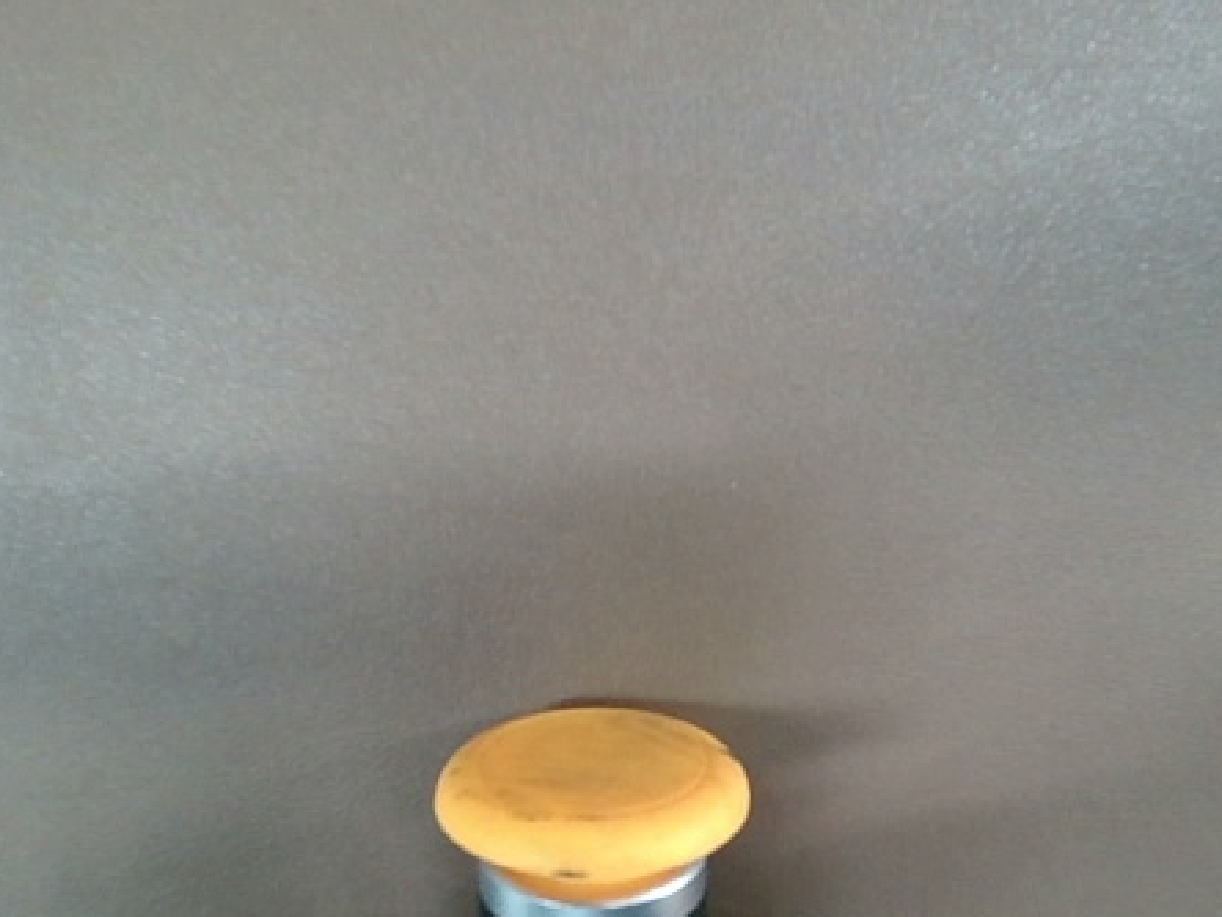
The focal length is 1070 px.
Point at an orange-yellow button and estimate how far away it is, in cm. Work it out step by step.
Pixel: (584, 802)
Edges: (436, 805), (747, 805)
Apparent size = 747 − 436 = 311 px
Actual size ≈ 3.8 cm
Depth = focal length × actual size / apparent size = 1070 × 3.8 / 311 = 13.1 cm
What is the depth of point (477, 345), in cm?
13.9
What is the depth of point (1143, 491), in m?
0.139
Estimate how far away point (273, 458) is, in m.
0.144
